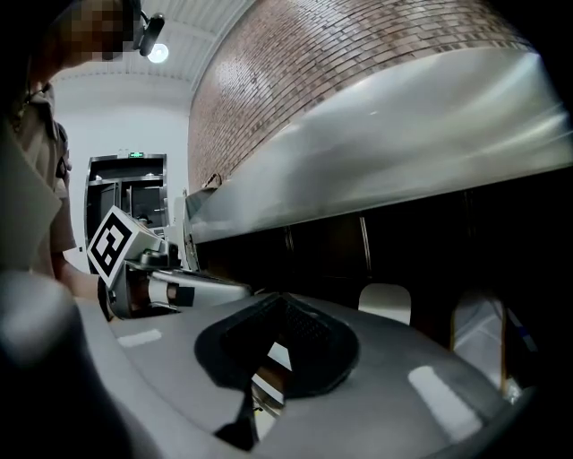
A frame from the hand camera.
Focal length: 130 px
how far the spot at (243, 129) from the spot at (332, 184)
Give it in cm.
129.5
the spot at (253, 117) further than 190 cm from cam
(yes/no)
No.
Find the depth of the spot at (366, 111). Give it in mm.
54
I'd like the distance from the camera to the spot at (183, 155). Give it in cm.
271.9
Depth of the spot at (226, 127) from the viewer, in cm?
121.3
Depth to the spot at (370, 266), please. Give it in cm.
43.0
